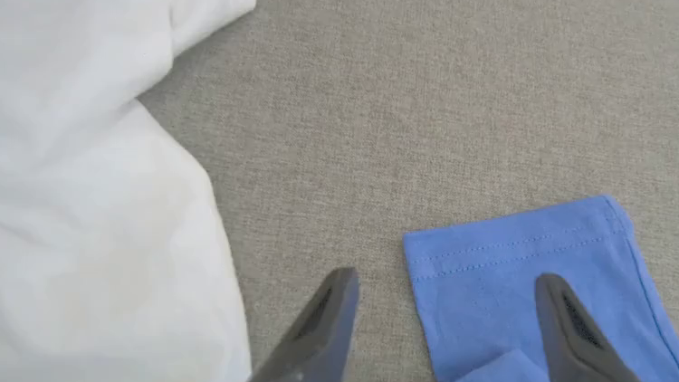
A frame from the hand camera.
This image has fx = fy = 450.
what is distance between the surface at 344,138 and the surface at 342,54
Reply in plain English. A straight line from the surface at 344,138 to the surface at 342,54 would be 4.5 centimeters long.
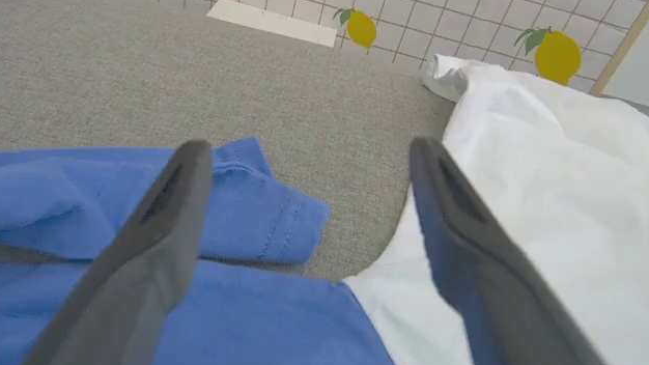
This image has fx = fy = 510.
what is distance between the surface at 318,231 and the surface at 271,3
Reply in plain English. A straight line from the surface at 318,231 to the surface at 271,3 would be 74.2 centimeters long.
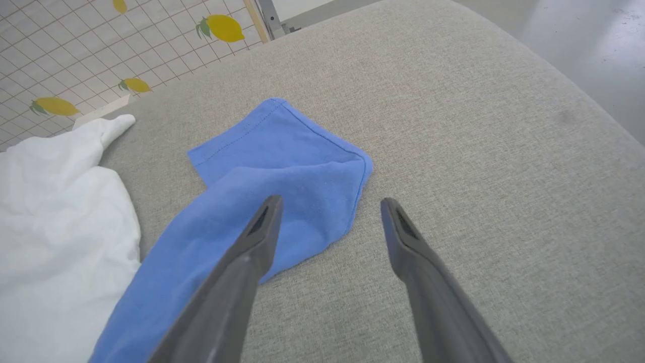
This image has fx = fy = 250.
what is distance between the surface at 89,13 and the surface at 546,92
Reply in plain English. A straight line from the surface at 89,13 to the surface at 546,92 would be 93.2 centimeters long.
